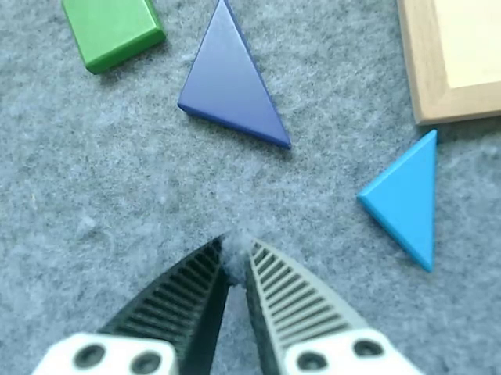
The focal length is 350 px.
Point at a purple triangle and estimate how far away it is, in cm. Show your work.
Position in the image: (231, 81)
Edge pixels: (180, 107), (259, 72)
Size in the image = √((259 − 180)² + (107 − 72)²) = 86 px
Physical size ≈ 3.2 cm
Distance from the camera = focal length × physical size ÷ size in the image = 350 × 3.2 ÷ 86 = 13.0 cm
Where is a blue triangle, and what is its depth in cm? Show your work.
Position in the image: (408, 199)
Edge pixels: (358, 199), (434, 200)
Size in the image = √((434 − 358)² + (200 − 199)²) = 76 px
Physical size ≈ 2.4 cm
Distance from the camera = focal length × physical size ÷ size in the image = 350 × 2.4 ÷ 76 = 11.1 cm
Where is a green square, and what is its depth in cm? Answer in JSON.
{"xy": [113, 27], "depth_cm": 14.2}
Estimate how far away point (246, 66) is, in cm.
13.1
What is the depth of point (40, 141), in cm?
15.3
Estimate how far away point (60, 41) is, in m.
0.16
